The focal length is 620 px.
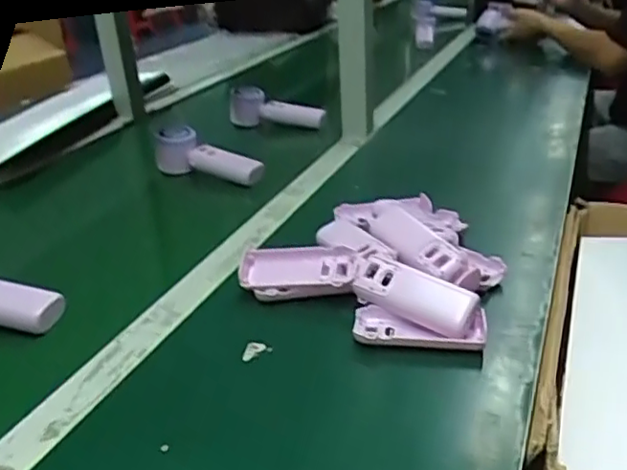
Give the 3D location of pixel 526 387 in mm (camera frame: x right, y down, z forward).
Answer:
(156, 112, 459)

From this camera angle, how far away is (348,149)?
90.1cm

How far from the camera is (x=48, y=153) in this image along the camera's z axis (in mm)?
1128

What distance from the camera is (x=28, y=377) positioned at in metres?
0.629

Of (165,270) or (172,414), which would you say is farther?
(165,270)

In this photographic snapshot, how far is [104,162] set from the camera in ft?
3.764

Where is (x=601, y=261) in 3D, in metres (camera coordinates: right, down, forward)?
(0.339, 0.032, 0.735)

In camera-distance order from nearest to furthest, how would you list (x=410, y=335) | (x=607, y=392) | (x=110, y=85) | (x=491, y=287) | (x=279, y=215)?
(x=410, y=335) < (x=491, y=287) < (x=279, y=215) < (x=607, y=392) < (x=110, y=85)

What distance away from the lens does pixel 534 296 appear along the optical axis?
0.562 metres

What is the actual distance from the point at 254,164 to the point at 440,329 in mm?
403

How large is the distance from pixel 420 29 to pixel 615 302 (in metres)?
1.159

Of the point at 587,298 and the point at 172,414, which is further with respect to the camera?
the point at 587,298

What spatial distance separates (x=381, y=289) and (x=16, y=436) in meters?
0.299

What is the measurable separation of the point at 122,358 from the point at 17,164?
0.753 meters

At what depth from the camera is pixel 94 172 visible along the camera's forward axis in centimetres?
115.1

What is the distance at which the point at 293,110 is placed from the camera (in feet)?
3.398

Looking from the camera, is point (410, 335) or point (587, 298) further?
point (587, 298)

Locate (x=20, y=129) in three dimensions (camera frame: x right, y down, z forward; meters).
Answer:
(-0.515, -0.185, 1.098)

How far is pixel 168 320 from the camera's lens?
1.826 ft

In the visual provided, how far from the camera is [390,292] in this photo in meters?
0.530

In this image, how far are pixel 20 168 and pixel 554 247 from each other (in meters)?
0.930

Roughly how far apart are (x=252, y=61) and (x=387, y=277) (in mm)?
1180

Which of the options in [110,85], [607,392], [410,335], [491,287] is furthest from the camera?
[110,85]
